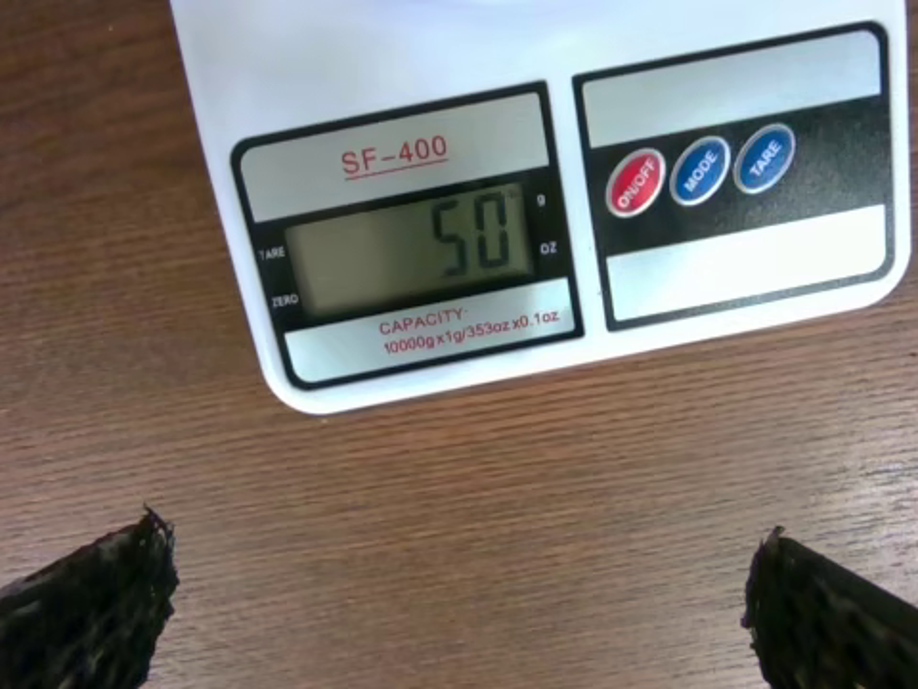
[INFO] lateral and vertical TCP move to the scale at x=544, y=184: right: 16 millimetres, up: 44 millimetres
[INFO] the scale forward separation from the gripper tips along the tool axis: 66 millimetres
